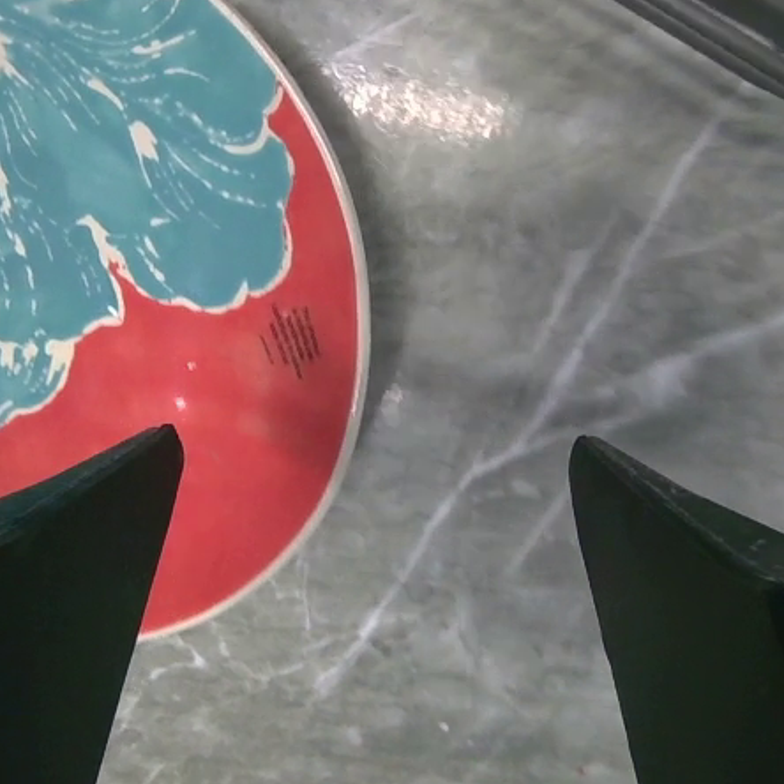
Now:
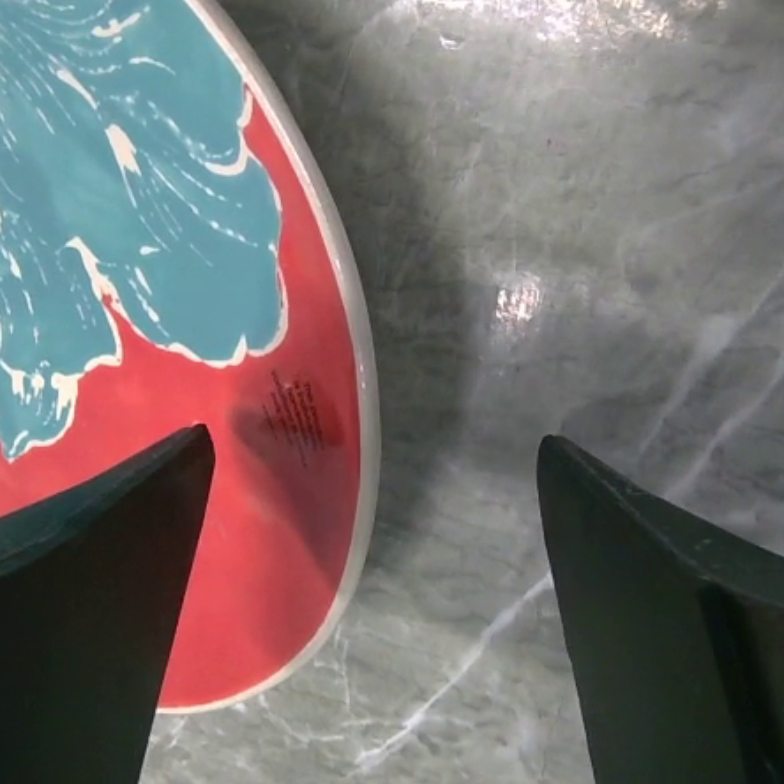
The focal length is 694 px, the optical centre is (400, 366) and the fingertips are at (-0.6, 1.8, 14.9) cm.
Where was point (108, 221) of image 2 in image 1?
[122, 200]
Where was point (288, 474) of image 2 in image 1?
[284, 393]
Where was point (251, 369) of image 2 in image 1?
[251, 308]
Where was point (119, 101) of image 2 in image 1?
[146, 103]
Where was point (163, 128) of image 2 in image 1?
[186, 122]
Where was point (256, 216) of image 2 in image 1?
[268, 182]
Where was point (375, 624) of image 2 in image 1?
[333, 542]
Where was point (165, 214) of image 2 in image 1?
[178, 190]
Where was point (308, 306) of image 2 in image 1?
[311, 245]
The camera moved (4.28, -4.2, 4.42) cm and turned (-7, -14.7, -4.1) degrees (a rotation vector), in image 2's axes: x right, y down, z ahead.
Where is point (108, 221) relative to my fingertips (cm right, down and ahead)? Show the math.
Match in image 1: (122, 200)
Lens distortion: small
With the camera's turn undone = (122, 200) rotated by (7, 14.7, 4.1) degrees = (322, 108)
Shift in x = 322 - 108 = 214 px
Pixels from centre = 322 - 400 = -78 px
Depth = (focal length * move right - pixels from centre * move ahead) / shift = (694 * 4.28 - (-78) * 4.42) / 214 = (2970.32 - (-344.76)) / 214 = 3315.08 / 214 = 15.5 cm
Right of the camera = (x - centre x) * depth / focal length = (108 - 400) * 15.5 / 694 = -6.5 cm
Down from the camera = (y - centre y) * depth / focal length = (221 - 366) * 15.5 / 694 = -3.2 cm
From the fingertips = (right, down, depth) - fingertips = (-6.5, -3.2, 15.5) - (-0.6, 1.8, 14.9) = (-5.9, -5.0, 0.6) cm
If I closed now, would that point be between the fingertips? no
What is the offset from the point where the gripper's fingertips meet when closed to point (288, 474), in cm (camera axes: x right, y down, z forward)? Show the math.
Match in image 1: (284, 393)
Lens distortion: small
With the camera's turn undone = (284, 393) rotated by (7, 14.7, 4.1) degrees = (465, 306)
Shift in x = 465 - 288 = 177 px
Pixels from centre = 465 - 400 = 65 px
Depth = (focal length * move right - pixels from centre * move ahead) / shift = (694 * 4.28 - 65 * 4.42) / 177 = (2970.32 - 287.3) / 177 = 2683.02 / 177 = 15.2 cm
Right of the camera = (x - centre x) * depth / focal length = (288 - 400) * 15.2 / 694 = -2.5 cm
Down from the camera = (y - centre y) * depth / focal length = (474 - 366) * 15.2 / 694 = 2.4 cm
From the fingertips = (right, down, depth) - fingertips = (-2.5, 2.4, 15.2) - (-0.6, 1.8, 14.9) = (-1.9, 0.6, 0.3) cm
If I closed now, would that point be between the fingertips? yes
